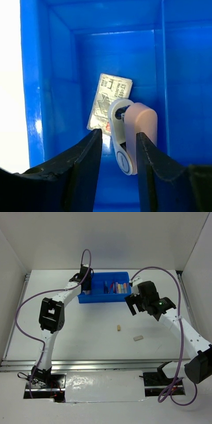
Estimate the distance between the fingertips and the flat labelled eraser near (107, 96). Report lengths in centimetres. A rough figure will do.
5 cm
